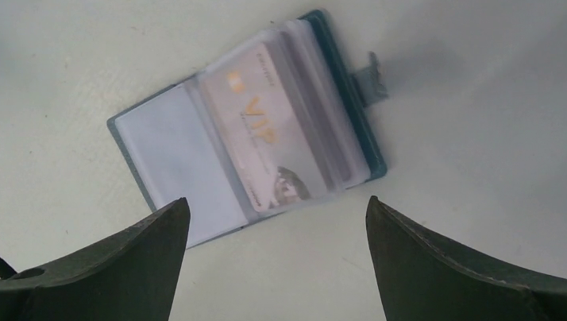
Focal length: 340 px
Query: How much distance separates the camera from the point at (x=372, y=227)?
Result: 5.4 inches
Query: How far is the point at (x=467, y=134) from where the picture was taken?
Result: 7.6 inches
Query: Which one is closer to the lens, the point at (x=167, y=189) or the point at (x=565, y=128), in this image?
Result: The point at (x=565, y=128)
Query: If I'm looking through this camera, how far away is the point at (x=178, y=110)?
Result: 8.5 inches
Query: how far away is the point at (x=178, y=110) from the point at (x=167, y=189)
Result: 2.1 inches
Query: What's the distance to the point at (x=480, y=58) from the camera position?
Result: 7.3 inches
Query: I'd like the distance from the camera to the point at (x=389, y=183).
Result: 8.2 inches
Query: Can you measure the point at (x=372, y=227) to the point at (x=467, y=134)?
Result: 3.8 inches
